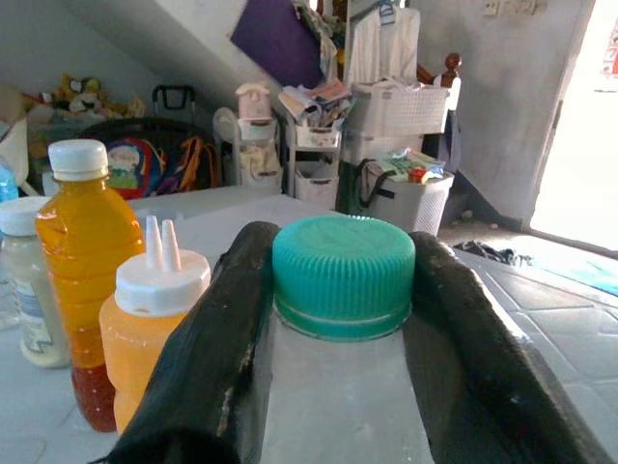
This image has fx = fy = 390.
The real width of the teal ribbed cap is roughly 0.03 meters.
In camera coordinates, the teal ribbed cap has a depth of 0.07 meters.
